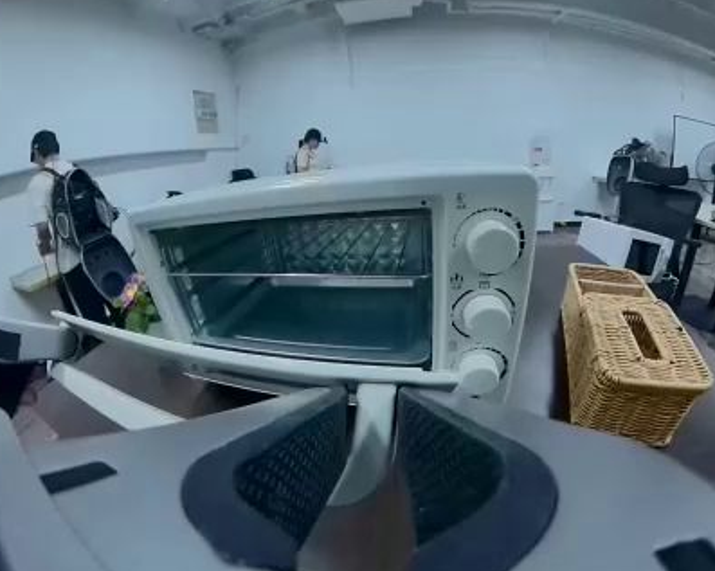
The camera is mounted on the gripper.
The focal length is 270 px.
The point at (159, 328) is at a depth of 0.436 metres.
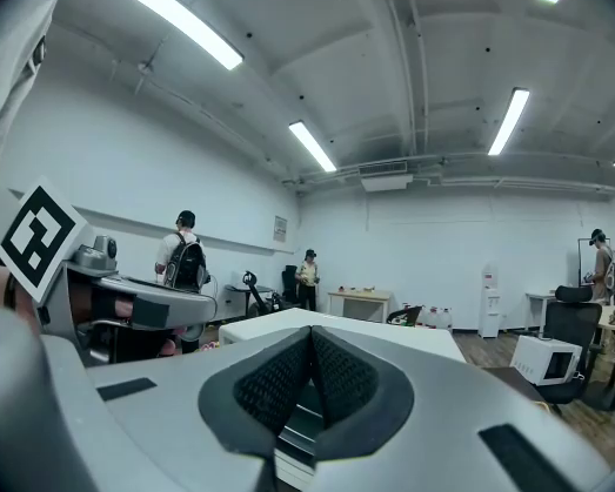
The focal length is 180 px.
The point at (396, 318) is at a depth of 2.316 metres.
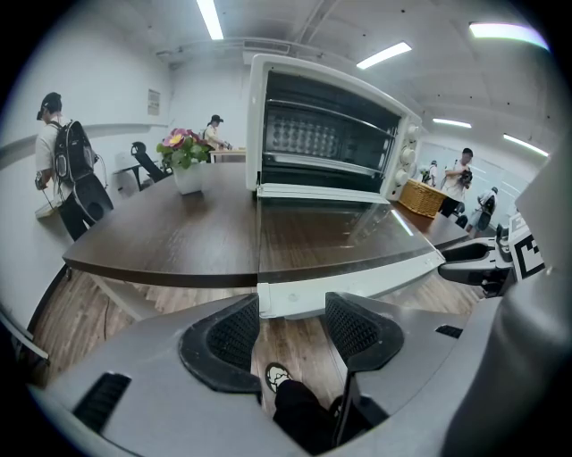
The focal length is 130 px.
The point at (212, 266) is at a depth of 0.125 metres.
